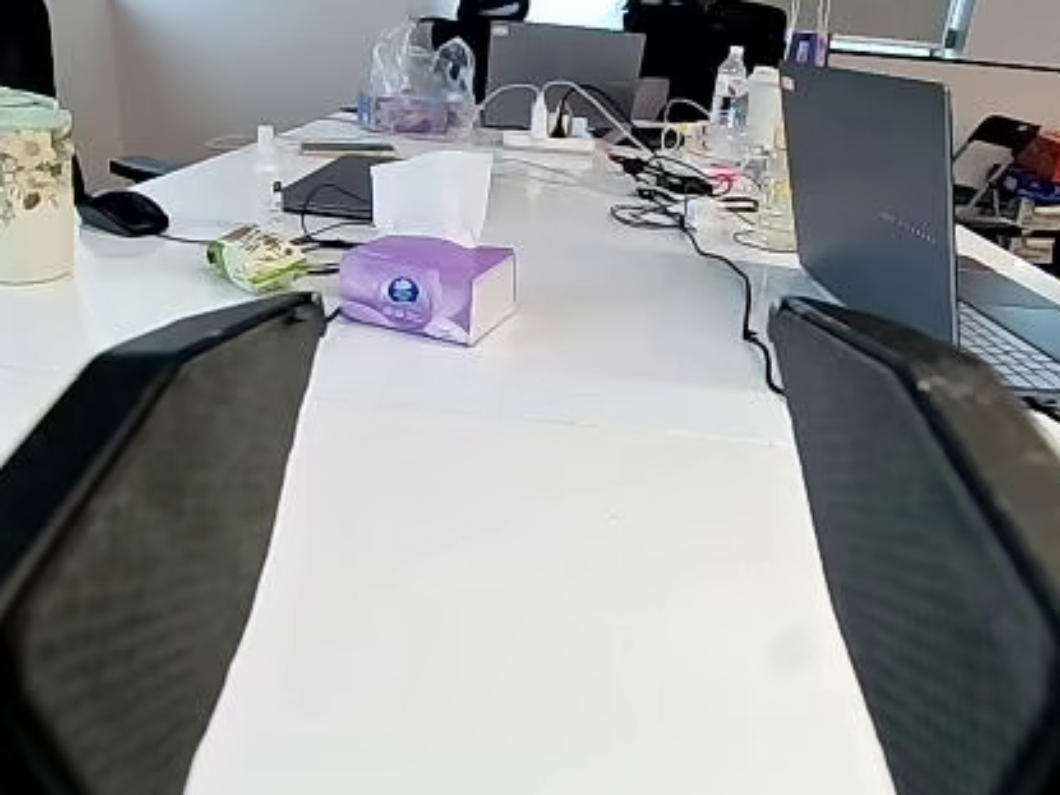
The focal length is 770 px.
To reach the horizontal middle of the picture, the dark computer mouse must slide right.
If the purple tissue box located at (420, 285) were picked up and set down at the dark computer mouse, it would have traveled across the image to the left.
